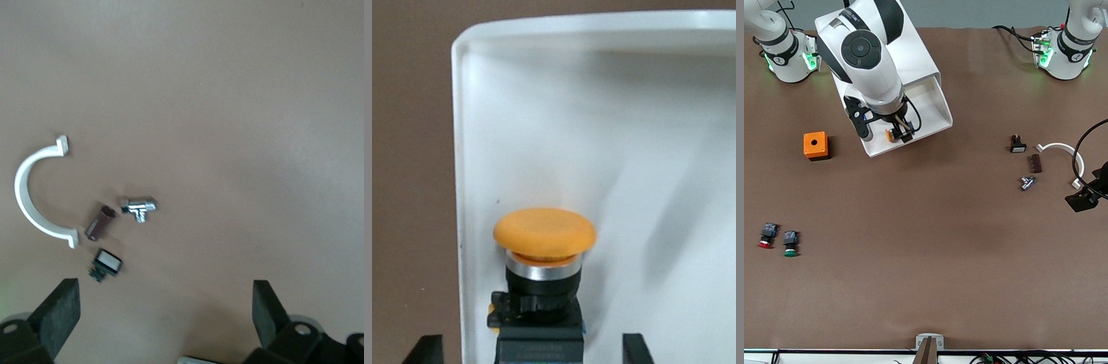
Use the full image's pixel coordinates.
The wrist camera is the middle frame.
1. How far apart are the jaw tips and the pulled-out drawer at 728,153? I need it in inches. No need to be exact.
5 inches.
